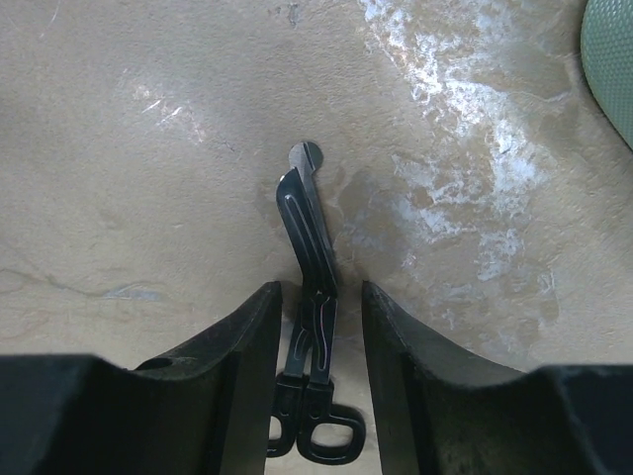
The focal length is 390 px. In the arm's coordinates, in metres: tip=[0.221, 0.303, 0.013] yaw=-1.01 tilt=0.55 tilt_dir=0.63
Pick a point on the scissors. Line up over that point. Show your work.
Scissors: at (315, 259)
Going straight down, the gripper lands at: (320, 290)
Offset right in the picture ≈ -0.001 m
Offset up in the picture ≈ 0.014 m
Picture right, in the arm's axes = (cos(yaw), sin(yaw)) = (cos(-1.01), sin(-1.01)) = (0.532, -0.847)
Picture up, in the arm's axes = (-sin(yaw), cos(yaw)) = (0.847, 0.532)
Move = offset right × picture right + offset up × picture up = -0.001 × (0.532, -0.847) + 0.014 × (0.847, 0.532) = (0.011, 0.008) m
Target = tip + move = (0.221, 0.303) + (0.011, 0.008) = (0.232, 0.311) m
Distance to move = √(0.011² + 0.008²) = 0.014 m
Lined up to begin with (within 0.02 m)? 0.014 < 0.02, so yes
